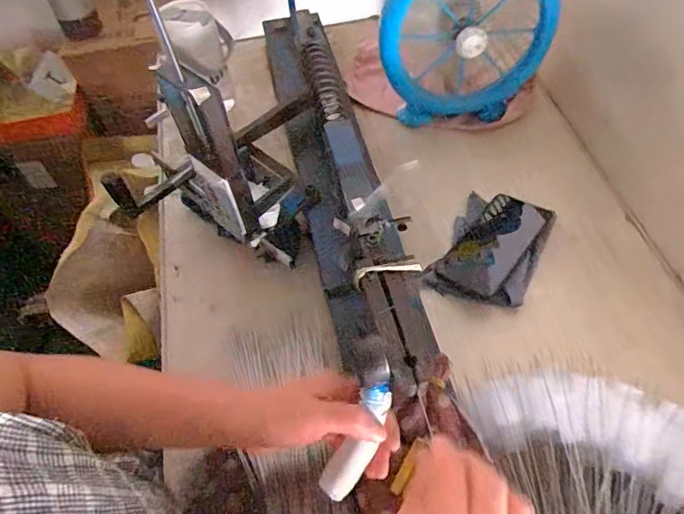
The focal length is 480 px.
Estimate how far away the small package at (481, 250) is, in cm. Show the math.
Edge pixels: (510, 195), (468, 301)
Actual size: about 13.9 cm
Apparent size = sqrt((510 - 468)^2 + (301 - 195)^2) = 114 px
Distance = focal length * actual size / apparent size = 480 * 13.9 / 114 = 58.5 cm
